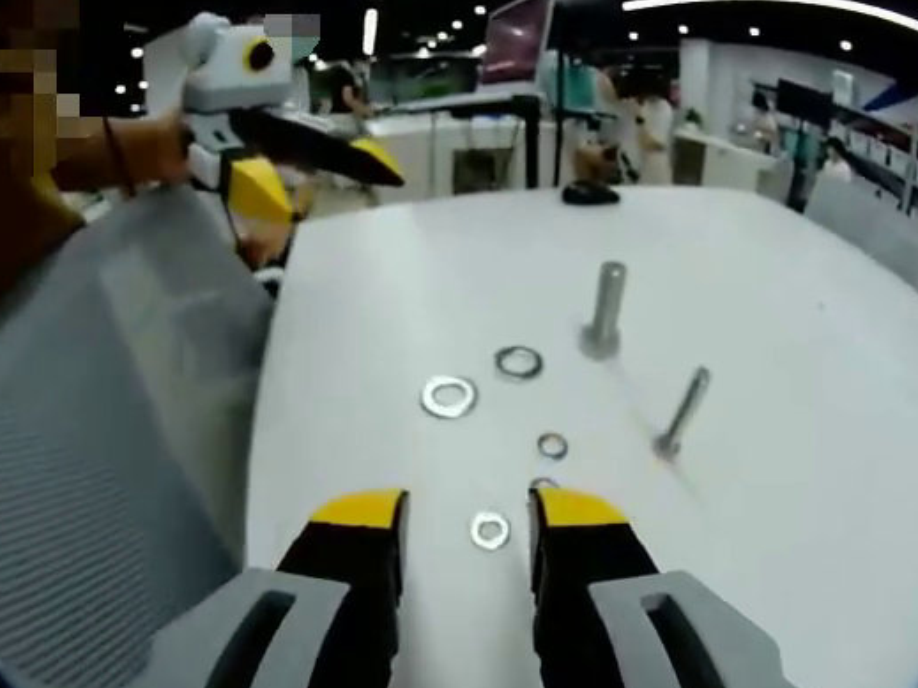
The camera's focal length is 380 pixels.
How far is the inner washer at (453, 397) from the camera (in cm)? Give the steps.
Physical size: about 3.4 cm
Opposite edges: (421, 397), (476, 397)
Apparent size = 476 - 421 = 55 px
Distance from the camera = focal length * physical size / apparent size = 380 * 3.4 / 55 = 23.5 cm
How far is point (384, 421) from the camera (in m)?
0.22
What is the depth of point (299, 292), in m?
0.36
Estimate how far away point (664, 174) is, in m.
1.65
